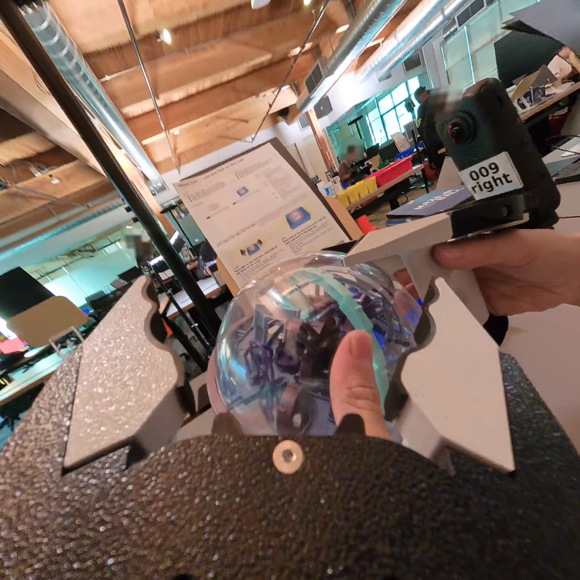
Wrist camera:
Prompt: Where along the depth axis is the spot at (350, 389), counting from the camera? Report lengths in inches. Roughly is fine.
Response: 4

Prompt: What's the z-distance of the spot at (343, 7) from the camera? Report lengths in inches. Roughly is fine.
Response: 161

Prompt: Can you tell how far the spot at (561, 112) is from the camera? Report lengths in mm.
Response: 3009

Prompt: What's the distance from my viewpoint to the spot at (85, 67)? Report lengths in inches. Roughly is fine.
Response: 81

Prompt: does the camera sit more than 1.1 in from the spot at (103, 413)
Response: Yep

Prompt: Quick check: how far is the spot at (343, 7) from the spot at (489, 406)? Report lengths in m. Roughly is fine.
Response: 6.31

